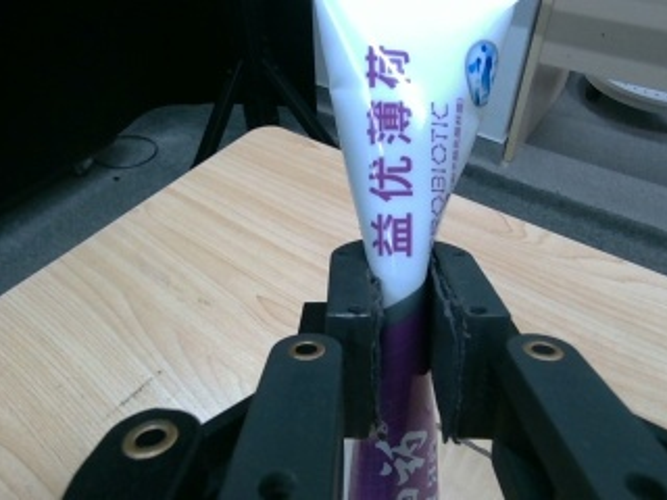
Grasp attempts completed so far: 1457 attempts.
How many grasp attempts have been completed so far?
A total of 1457 grasp attempts have been completed so far.

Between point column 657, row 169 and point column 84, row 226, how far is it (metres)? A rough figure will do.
1.7 metres.

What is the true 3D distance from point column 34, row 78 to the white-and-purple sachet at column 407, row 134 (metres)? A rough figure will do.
1.5 metres.

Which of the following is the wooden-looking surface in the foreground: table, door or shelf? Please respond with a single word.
Table

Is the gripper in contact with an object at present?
Yes, its jaws are closed around an object.

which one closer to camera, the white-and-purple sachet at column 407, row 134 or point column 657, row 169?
The white-and-purple sachet at column 407, row 134.

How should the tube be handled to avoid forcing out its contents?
It should be held with gentle, even pressure and should not be squeezed hard.

